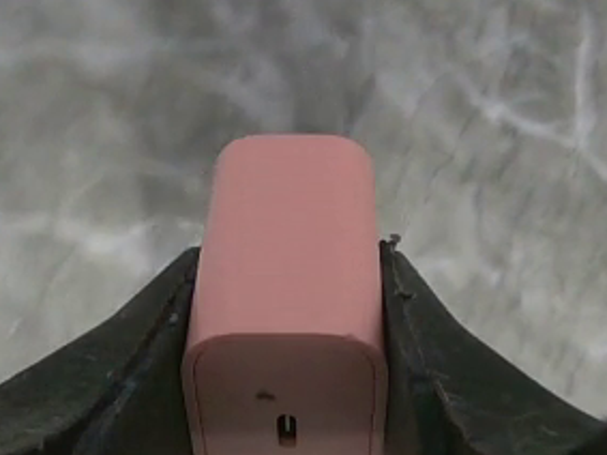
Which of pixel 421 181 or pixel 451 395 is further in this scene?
pixel 421 181

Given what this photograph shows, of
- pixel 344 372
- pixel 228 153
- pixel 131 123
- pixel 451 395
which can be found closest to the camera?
pixel 451 395

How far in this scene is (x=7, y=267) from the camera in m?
0.17

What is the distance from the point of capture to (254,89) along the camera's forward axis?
6.36 inches

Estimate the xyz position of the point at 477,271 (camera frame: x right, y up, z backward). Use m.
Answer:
(0.039, -0.010, -0.190)

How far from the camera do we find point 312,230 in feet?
0.40

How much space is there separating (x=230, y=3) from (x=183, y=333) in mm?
65

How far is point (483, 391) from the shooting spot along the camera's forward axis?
87 millimetres

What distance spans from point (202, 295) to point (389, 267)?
0.105 ft

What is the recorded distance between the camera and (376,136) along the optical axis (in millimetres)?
171

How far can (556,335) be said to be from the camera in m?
0.20

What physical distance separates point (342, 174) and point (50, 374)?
0.06 m

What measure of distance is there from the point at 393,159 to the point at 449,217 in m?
0.02

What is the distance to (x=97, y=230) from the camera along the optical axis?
6.54 inches

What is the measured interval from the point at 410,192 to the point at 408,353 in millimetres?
83

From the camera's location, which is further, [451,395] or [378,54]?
[378,54]

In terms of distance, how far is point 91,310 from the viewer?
6.82 inches

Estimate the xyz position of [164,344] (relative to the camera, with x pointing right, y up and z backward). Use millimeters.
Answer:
(-18, -15, -109)

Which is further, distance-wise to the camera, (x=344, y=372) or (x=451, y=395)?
(x=344, y=372)

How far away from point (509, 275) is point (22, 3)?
118 mm

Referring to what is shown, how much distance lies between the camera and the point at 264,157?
0.14 meters

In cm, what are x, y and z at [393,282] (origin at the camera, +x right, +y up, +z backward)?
(1.3, -0.8, -12.6)

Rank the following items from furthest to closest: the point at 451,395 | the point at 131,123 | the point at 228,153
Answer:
the point at 131,123, the point at 228,153, the point at 451,395
